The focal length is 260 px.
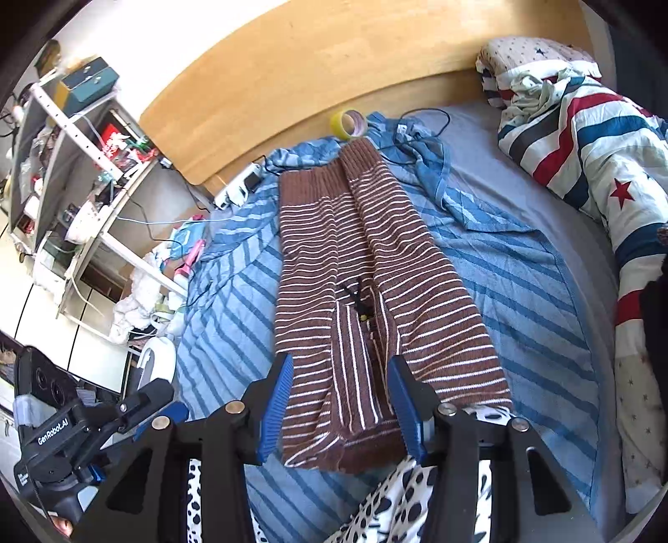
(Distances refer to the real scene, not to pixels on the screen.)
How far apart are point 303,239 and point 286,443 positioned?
353 mm

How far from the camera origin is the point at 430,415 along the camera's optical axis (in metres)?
0.074

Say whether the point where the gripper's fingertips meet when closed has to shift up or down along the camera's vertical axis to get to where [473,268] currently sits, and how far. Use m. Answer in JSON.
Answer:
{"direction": "up", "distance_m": 0.067}

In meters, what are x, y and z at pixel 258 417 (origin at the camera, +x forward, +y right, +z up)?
(0.077, -0.026, -0.043)

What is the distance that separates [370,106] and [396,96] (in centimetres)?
8.2

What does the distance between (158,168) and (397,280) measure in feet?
3.164

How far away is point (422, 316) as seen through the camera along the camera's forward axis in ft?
0.953

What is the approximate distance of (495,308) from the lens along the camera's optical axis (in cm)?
28.3

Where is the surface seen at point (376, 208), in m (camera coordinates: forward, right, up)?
(0.426, 0.075, 0.143)

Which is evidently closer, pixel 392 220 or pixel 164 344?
pixel 392 220

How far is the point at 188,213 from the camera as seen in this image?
902 millimetres

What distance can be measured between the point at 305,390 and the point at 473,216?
35.7cm

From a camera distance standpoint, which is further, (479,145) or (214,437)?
(479,145)

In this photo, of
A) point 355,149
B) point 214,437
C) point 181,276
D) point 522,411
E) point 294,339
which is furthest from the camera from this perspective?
point 181,276

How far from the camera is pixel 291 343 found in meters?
0.349

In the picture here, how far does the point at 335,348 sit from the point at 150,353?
673mm

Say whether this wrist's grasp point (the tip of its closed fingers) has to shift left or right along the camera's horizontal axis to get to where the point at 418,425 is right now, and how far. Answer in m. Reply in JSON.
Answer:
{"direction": "right", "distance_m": 0.026}

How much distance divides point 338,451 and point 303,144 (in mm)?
696

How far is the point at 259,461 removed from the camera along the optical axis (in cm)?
6.5

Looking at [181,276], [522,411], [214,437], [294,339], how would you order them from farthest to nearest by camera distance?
[181,276] > [294,339] > [522,411] > [214,437]

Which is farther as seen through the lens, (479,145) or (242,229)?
(242,229)

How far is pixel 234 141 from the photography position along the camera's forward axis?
0.622m

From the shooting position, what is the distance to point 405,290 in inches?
12.47

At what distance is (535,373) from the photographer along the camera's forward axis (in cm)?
22.7

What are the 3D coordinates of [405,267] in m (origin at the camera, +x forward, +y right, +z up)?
(0.341, 0.099, 0.031)

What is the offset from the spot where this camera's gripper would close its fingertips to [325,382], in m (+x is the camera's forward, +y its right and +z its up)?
(0.176, -0.011, -0.078)

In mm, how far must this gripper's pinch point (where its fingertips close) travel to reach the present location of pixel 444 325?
193
